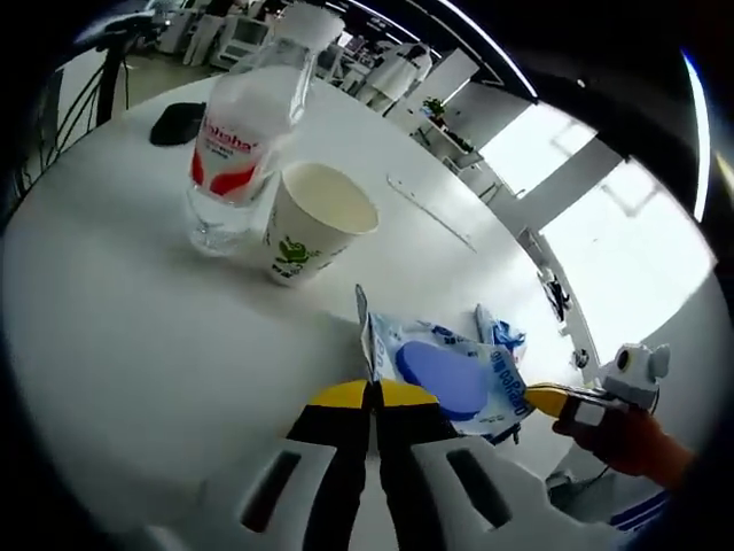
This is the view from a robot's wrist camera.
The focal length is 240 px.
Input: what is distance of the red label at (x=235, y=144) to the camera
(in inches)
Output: 3.6
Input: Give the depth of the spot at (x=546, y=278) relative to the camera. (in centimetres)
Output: 142.4
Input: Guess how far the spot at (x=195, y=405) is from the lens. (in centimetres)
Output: 9.9
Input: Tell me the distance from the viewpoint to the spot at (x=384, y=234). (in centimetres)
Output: 32.6
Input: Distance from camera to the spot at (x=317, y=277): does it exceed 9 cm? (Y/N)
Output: Y
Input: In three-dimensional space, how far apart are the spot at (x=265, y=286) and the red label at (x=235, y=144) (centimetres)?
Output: 11.5
